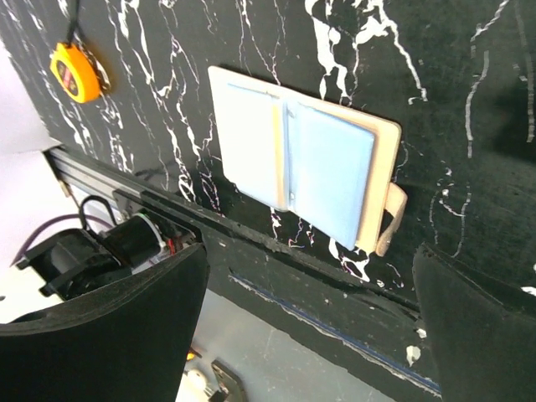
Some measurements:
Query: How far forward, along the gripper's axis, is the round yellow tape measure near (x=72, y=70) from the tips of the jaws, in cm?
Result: 28.3 cm
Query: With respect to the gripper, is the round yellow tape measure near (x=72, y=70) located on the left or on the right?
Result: left
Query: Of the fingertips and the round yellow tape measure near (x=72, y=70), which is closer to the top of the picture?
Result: the round yellow tape measure near (x=72, y=70)
